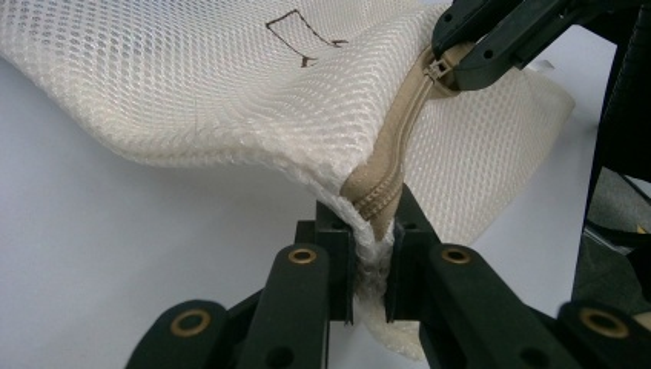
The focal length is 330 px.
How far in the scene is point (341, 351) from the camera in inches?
4.69

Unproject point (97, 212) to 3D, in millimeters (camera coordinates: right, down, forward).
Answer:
(-85, 10, 124)

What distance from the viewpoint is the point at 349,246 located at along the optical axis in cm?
7.5

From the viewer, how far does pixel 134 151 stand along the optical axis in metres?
0.10

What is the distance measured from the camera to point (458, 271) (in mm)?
62

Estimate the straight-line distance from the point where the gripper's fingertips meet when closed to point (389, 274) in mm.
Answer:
38

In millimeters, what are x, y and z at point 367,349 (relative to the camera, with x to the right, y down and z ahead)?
(15, 61, 122)

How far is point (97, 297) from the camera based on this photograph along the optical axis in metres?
0.11

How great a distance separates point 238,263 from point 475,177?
0.378ft

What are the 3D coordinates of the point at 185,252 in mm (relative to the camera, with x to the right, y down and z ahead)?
(-53, 25, 124)

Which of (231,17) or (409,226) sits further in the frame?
(231,17)

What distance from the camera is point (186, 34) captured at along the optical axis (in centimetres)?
16.4

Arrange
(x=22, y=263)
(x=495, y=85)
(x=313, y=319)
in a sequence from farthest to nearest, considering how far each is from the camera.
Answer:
(x=495, y=85) > (x=22, y=263) > (x=313, y=319)

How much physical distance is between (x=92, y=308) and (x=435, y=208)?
131 millimetres

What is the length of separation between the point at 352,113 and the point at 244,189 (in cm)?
8.2

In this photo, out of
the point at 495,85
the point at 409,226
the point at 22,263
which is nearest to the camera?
the point at 409,226

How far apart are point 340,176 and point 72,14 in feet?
0.39

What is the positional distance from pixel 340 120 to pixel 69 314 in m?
0.10

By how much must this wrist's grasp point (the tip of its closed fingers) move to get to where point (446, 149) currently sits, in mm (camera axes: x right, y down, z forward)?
(44, -23, 33)

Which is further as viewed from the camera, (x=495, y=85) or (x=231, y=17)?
(x=231, y=17)

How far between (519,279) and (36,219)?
204 millimetres

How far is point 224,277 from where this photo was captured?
0.12 metres

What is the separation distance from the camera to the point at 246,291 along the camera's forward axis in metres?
0.12

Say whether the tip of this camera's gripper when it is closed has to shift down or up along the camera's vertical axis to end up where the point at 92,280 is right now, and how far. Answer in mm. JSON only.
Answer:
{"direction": "down", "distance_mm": 24}

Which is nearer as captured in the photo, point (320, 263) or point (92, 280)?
point (320, 263)

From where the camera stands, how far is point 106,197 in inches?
5.05

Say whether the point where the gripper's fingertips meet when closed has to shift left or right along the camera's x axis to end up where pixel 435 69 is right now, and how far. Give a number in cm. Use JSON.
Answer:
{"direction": "right", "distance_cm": 2.7}
